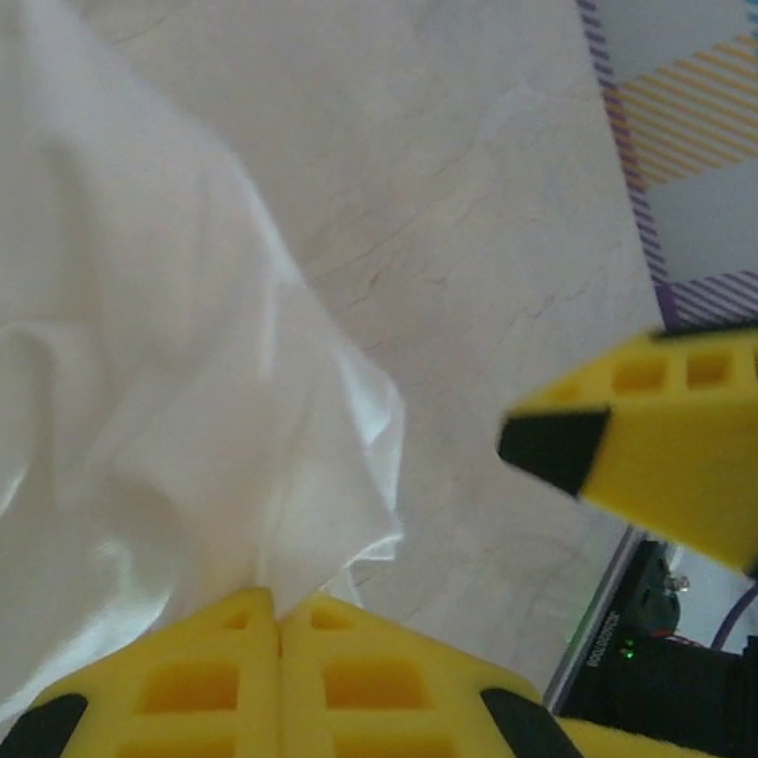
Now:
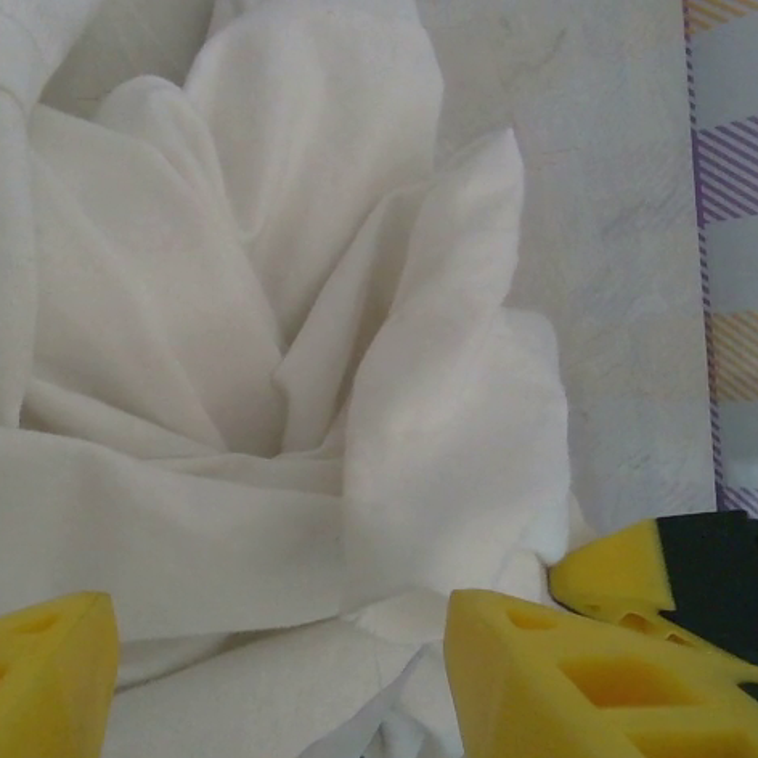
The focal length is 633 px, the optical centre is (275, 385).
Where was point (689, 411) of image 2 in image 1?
[602, 219]
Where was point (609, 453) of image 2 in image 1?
[491, 315]
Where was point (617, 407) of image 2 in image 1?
[491, 253]
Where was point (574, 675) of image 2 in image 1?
on the gripper
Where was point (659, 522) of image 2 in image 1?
moved
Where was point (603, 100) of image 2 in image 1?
out of view
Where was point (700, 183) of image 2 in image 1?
out of view
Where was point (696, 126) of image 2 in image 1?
out of view
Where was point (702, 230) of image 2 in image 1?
out of view
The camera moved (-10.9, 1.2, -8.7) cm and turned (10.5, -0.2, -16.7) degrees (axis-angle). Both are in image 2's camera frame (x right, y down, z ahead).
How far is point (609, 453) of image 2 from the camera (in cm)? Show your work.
In image 1: (491, 315)
Lens distortion: small
Corrected for the turn = (491, 315) rotated by (-10.5, 0.2, 16.7) degrees = (489, 496)
Shift in x = 489 - 609 = -120 px
Pixels from centre = 489 - 275 = 214 px
Depth = (focal length * move right - pixels from centre * move ahead) / shift = (633 * (-10.9) - 214 * (-8.7)) / (-120) = (-6899.7 - (-1861.8)) / (-120) = -5037.9 / (-120) = 42.0 cm
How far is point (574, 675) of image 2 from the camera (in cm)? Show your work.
In image 1: it moves with the camera, so can't triangulate
Depth ≈ 7.1 cm
